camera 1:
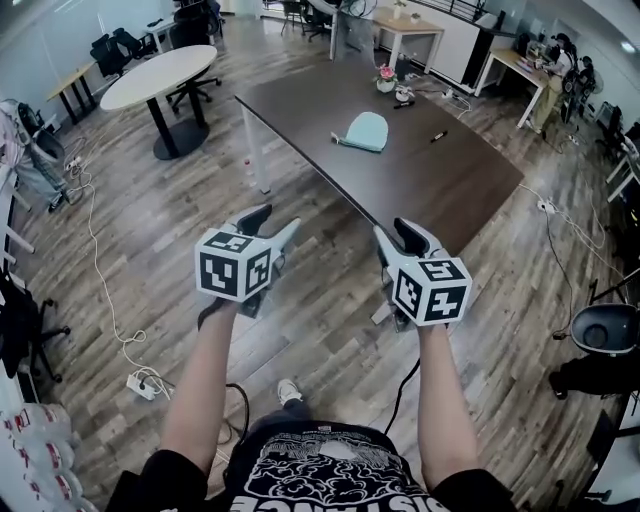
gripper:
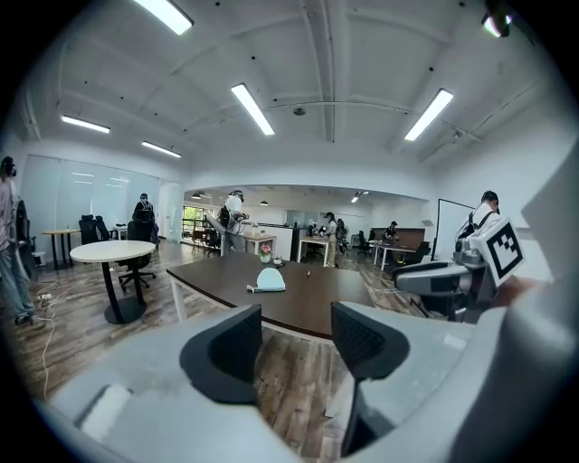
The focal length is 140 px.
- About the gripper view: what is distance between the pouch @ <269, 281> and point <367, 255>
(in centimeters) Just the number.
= 557
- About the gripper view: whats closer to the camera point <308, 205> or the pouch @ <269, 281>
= pouch @ <269, 281>
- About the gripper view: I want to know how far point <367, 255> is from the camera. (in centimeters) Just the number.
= 525
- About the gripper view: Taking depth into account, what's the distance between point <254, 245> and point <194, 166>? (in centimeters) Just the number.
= 438
